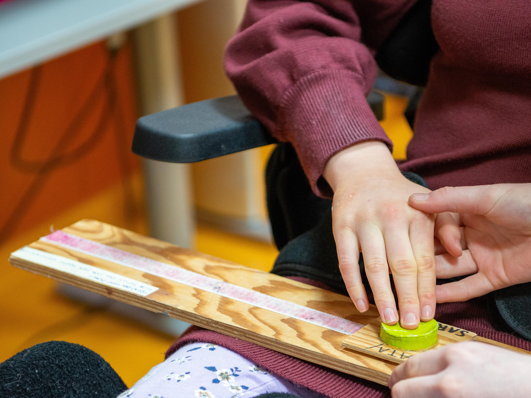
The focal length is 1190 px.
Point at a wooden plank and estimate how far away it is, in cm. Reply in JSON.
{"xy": [219, 304], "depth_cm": 99.7}
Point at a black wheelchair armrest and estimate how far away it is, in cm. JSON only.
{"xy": [207, 131], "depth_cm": 102.3}
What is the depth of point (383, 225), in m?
0.975
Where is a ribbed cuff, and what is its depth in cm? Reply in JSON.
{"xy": [327, 120], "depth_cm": 103.8}
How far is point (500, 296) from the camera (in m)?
0.986
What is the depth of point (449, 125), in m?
1.079
